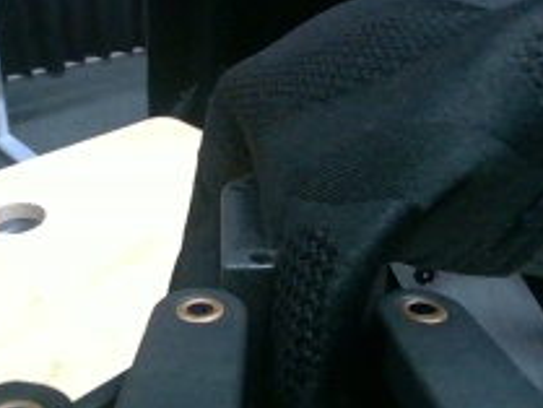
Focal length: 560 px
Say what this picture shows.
A piece of dark, textured fabric is draped between the fingers of a gripper, beside a pale surface with a round hole.

What's the 3D distance the point at (528, 126) to the point at (458, 110)?
Somewhere around 0.9 centimetres.

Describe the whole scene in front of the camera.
Dark textured fabric is bunched up between two dark gripper fingers, each with a brass-coloured ring near its tip. To the left is a pale, light wood-coloured surface with a round hole in it. The background is dim, with a grey floor and what looks like a dark curtain.

Estimate how far from the lens the point at (118, 6) is.
242.6 centimetres.

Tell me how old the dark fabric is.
Can't tell from the photo.

Could you figure out which of the point at (68, 128) and the point at (458, 110) is farther away?
The point at (68, 128) lies farther out.

